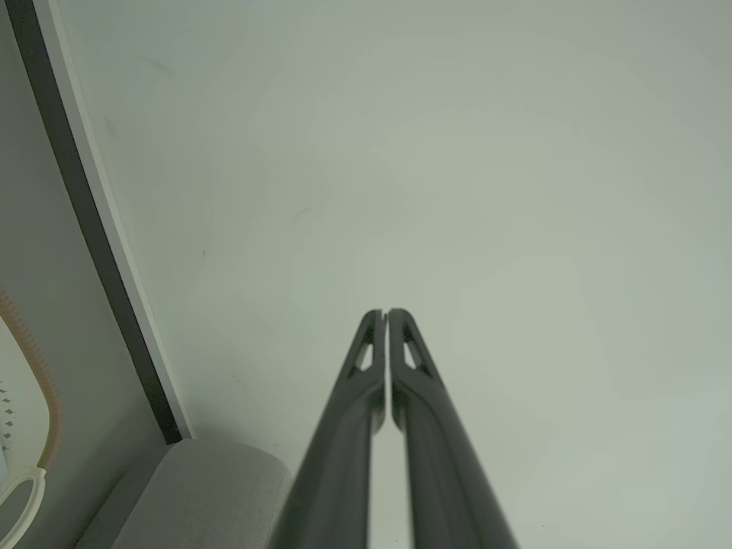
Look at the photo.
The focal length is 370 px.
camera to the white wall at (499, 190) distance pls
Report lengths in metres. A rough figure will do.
Approx. 0.59 m
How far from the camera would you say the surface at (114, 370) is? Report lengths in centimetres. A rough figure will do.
Approx. 72 cm
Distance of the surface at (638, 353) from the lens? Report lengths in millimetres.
Approx. 701 mm
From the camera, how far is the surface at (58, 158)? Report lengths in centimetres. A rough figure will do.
Approx. 60 cm
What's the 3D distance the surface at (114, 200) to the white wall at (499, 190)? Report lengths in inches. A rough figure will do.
Approx. 25 in
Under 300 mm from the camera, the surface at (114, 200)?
Nope
